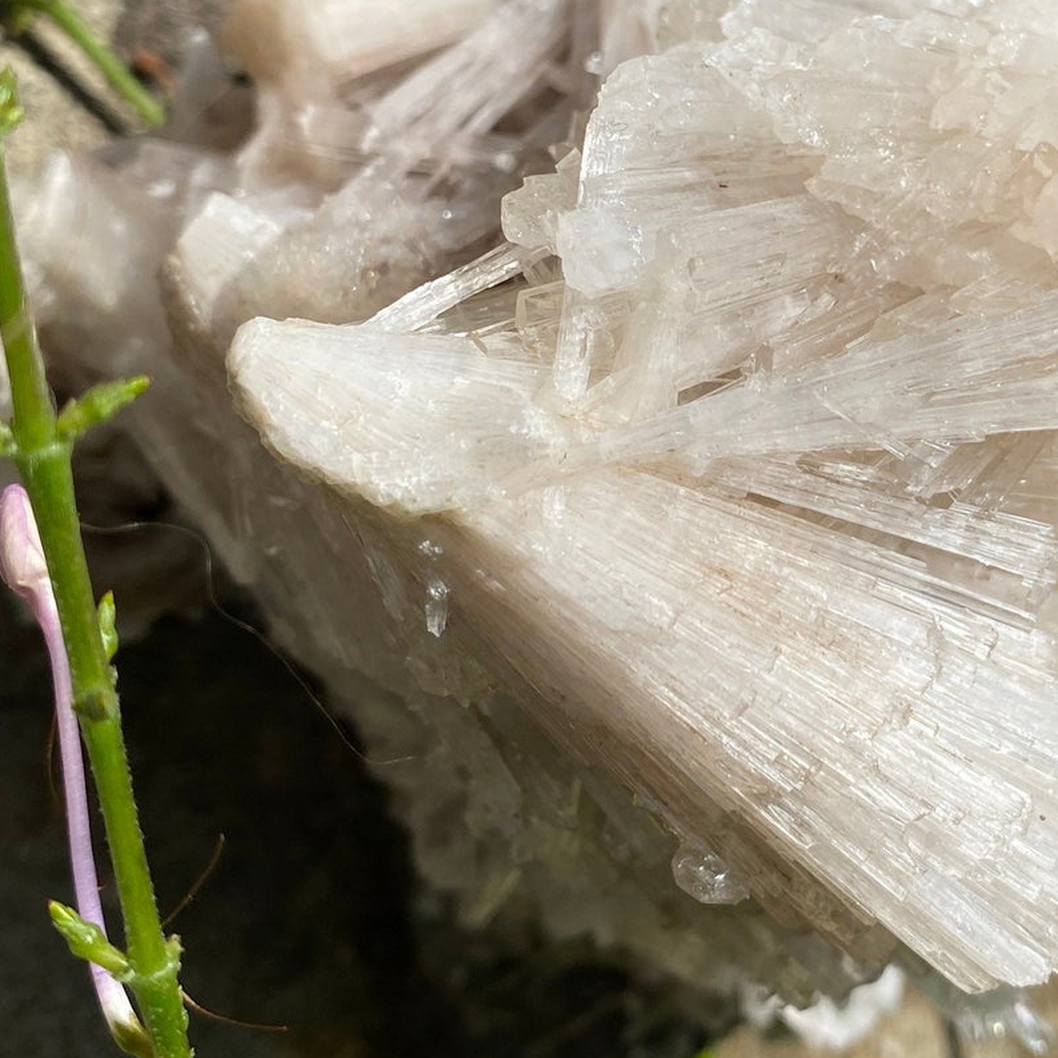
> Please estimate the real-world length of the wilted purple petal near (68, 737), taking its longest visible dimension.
28 millimetres end to end.
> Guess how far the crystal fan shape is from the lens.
About 106 millimetres.
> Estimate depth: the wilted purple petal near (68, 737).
The wilted purple petal near (68, 737) sits about 125 millimetres away.
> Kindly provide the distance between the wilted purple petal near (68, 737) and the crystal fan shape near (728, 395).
approx 44 millimetres
